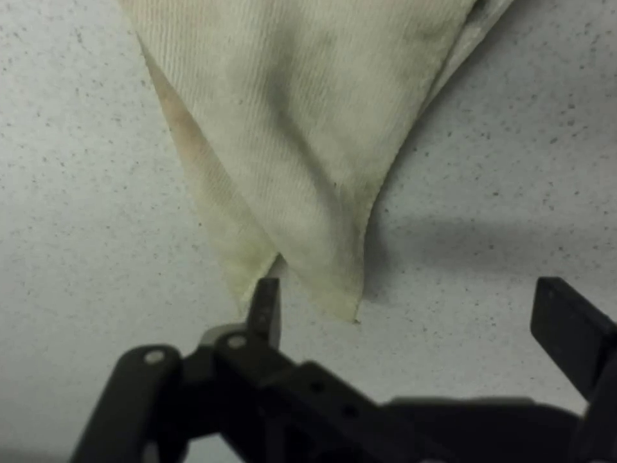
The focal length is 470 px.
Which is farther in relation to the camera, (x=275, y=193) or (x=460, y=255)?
(x=460, y=255)

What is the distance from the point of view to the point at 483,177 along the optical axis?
0.233m

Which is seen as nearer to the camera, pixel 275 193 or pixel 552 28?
pixel 552 28

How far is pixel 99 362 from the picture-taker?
0.367 m

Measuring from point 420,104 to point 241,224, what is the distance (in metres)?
0.116

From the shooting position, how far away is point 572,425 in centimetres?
8.9

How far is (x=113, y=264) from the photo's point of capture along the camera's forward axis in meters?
0.305

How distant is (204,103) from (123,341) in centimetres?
21.0

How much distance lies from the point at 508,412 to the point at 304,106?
0.537 ft

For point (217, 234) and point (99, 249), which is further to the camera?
point (99, 249)

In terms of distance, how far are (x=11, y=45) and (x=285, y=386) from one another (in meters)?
0.226

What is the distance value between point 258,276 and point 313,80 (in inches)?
4.76

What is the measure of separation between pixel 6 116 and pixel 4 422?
330 mm

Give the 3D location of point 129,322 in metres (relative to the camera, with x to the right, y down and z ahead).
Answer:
(-0.127, 0.065, 0.336)

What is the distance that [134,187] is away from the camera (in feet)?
0.876

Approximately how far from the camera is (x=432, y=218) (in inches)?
9.87

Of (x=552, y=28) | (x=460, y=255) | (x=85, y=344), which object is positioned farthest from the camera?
(x=85, y=344)

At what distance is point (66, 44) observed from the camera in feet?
0.731

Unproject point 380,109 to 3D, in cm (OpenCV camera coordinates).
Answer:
(3.2, -5.4, 20.8)

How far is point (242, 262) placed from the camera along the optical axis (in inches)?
10.93

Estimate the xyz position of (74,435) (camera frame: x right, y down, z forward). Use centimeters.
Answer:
(-21.4, 18.7, 43.5)

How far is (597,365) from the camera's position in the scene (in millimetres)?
125

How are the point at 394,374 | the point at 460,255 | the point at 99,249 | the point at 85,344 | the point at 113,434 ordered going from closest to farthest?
the point at 113,434 → the point at 460,255 → the point at 99,249 → the point at 394,374 → the point at 85,344
